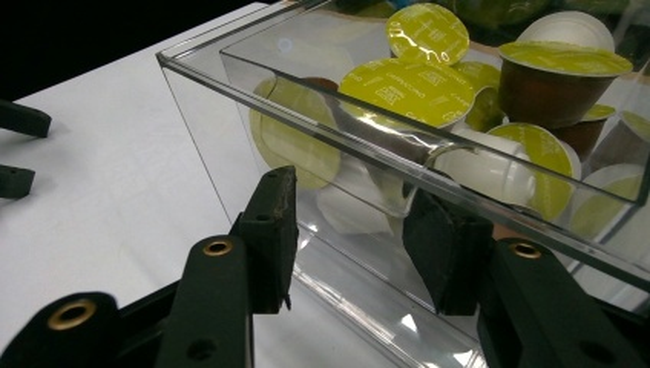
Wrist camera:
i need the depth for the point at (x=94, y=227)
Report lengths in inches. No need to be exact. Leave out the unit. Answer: 9
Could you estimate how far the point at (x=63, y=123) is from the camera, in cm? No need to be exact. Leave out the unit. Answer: 32
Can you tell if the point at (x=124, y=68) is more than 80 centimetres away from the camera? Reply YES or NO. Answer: NO
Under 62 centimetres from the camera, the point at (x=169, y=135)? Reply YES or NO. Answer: YES
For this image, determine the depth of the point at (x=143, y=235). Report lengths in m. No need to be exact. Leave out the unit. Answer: 0.21
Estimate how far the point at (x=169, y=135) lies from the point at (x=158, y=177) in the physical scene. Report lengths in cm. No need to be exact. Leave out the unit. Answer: 5
